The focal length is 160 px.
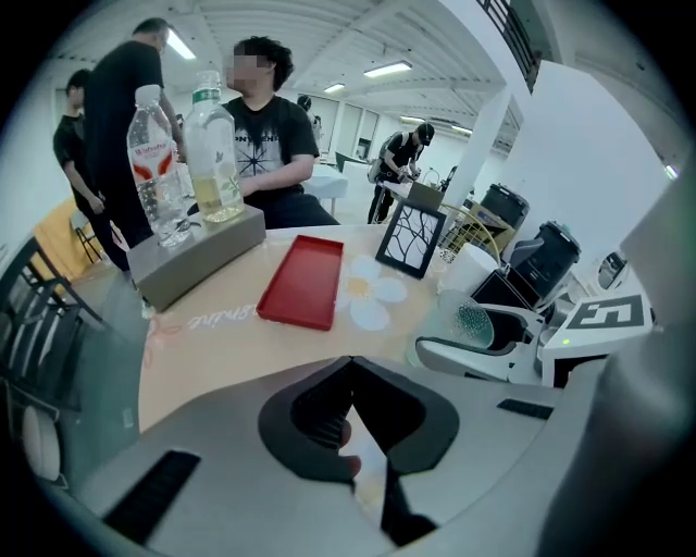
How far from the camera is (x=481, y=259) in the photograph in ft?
0.794

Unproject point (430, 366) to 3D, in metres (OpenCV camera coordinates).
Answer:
(0.077, 0.084, 0.134)

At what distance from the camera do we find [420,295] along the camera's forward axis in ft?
0.976

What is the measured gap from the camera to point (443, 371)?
0.121m

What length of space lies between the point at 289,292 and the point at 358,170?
14.107 ft

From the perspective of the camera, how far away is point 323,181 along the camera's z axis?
157.0 centimetres

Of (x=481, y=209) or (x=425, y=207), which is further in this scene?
(x=481, y=209)

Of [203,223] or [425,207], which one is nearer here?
[203,223]

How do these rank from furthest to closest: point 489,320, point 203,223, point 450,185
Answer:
point 450,185 > point 203,223 > point 489,320

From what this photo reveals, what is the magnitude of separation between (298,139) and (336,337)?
0.763m

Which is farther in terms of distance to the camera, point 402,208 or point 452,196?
point 452,196

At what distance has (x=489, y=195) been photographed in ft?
5.303

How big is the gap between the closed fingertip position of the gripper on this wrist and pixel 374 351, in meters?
0.108

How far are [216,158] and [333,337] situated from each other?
1.015 ft

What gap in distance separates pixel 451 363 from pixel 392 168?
196.1cm

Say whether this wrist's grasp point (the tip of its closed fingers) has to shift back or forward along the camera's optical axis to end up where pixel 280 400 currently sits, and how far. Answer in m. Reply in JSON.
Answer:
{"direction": "back", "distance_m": 0.054}

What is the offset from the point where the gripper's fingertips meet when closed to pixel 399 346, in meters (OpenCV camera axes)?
(0.064, 0.044, 0.105)

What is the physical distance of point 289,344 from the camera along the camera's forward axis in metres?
0.190

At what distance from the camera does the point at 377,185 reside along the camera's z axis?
1924 mm

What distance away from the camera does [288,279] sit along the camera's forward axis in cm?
26.1

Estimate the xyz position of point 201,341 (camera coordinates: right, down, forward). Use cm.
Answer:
(-18.7, 8.2, 16.0)

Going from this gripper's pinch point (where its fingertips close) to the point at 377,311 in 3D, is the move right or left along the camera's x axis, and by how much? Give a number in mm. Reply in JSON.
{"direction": "right", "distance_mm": 38}

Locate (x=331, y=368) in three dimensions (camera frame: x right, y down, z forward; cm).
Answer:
(-1.0, 5.4, 8.9)

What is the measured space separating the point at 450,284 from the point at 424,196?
211mm

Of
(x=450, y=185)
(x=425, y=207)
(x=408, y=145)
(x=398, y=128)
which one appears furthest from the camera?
(x=398, y=128)

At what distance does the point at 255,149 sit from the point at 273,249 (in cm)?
52.5

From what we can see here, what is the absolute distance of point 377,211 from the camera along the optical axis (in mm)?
2123
